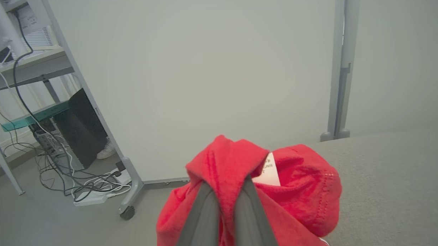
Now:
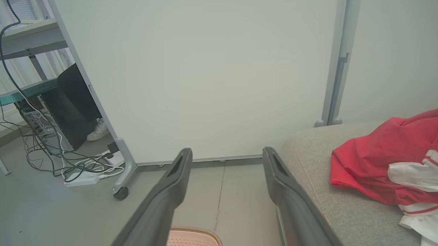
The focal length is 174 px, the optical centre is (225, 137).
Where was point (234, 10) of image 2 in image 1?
[231, 29]
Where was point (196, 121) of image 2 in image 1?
[200, 138]
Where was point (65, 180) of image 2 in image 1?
[75, 199]
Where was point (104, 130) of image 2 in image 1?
[113, 149]
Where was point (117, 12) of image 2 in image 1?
[120, 38]
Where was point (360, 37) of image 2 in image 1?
[361, 47]
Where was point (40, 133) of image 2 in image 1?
[53, 153]
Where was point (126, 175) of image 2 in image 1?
[133, 194]
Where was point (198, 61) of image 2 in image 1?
[198, 80]
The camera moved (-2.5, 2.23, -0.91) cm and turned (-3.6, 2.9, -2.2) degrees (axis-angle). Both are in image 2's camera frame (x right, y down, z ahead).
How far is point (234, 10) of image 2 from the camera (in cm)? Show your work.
In image 1: (231, 29)
Lens distortion: small
With the camera's turn undone = (231, 29) rotated by (3.6, -2.9, 2.2) degrees = (227, 14)
Shift in x = 227 - 234 = -7 px, too small to triangulate
Depth ≈ 57.7 cm
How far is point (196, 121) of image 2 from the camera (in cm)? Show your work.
In image 1: (200, 138)
Lens distortion: small
With the camera's turn undone = (200, 138) rotated by (3.6, -2.9, 2.2) degrees = (191, 126)
Shift in x = 191 - 196 = -5 px, too small to triangulate
Depth ≈ 80.0 cm
